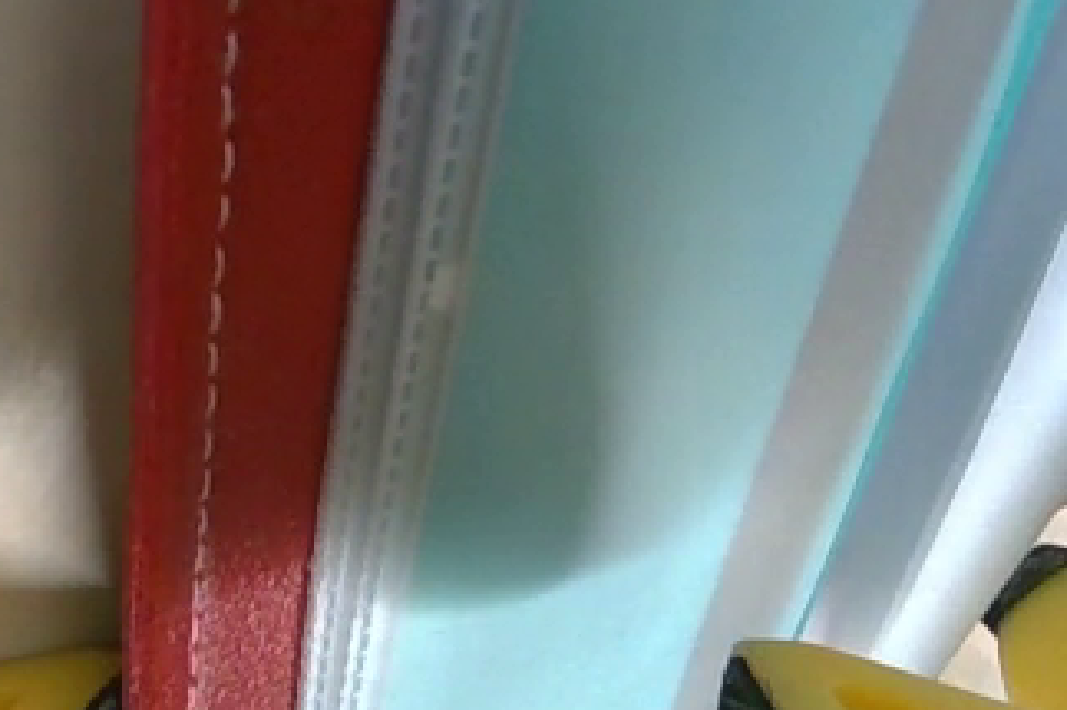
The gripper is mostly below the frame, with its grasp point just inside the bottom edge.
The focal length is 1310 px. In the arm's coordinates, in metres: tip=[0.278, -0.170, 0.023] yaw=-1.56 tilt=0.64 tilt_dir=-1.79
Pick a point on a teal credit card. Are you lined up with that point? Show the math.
Teal credit card: at (665, 312)
Going straight down, the gripper lands at: (416, 690)
Error right in the image ≈ 0.020 m
Error up in the image ≈ 0.026 m
Image right, in the arm's axes = (cos(yaw), sin(yaw)) = (cos(-1.56), sin(-1.56)) = (0.011, -1.000)
Image up, in the arm's axes = (-sin(yaw), cos(yaw)) = (1.000, 0.011)
Move = error right · image right + error up · image up = 0.020 · (0.011, -1.000) + 0.026 · (1.000, 0.011) = (0.026, -0.020) m
Target = tip + move = (0.278, -0.170) + (0.026, -0.020) = (0.304, -0.190) m
Length of the move = √(0.026² + (-0.020)²) = 0.033 m
Lined up (within 0.02 m)? 0.033 ≥ 0.02, so no
